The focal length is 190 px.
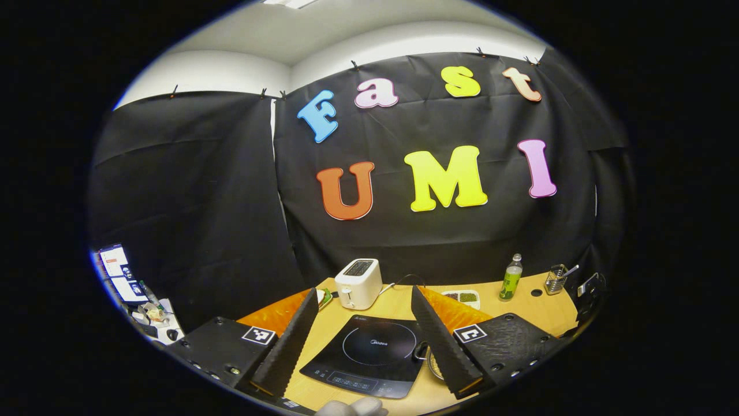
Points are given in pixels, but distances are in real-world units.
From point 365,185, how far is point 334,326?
0.66m

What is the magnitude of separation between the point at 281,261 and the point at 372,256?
1.672 feet

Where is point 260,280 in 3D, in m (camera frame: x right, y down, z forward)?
(-0.565, 0.409, 0.785)

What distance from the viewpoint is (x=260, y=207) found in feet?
2.82

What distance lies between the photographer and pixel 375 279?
0.66 meters

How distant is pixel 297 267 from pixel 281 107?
3.797 ft

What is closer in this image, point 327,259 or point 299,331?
point 299,331

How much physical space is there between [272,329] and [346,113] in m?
0.96

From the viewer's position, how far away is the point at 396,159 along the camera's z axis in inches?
29.78

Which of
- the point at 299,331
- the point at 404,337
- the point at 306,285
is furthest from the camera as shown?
the point at 306,285

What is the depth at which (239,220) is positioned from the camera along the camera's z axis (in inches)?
29.92

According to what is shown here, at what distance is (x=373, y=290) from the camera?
2.087 feet

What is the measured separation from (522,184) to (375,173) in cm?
66.1

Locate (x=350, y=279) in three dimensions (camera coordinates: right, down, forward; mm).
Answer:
(-58, 259, 576)

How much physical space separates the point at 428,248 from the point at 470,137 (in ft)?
1.88

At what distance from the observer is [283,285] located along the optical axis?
35.08 inches

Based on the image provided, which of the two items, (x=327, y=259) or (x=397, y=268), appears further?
(x=327, y=259)

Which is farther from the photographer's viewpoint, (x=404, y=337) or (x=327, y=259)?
(x=327, y=259)

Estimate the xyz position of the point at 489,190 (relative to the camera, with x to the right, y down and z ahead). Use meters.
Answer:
(0.502, -0.096, 0.642)

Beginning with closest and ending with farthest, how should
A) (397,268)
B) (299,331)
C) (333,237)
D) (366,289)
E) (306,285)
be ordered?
1. (299,331)
2. (366,289)
3. (397,268)
4. (333,237)
5. (306,285)

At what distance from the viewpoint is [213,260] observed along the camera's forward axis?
1.996 feet

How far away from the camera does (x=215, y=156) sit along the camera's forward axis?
0.66 m

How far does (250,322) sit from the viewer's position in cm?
7.6
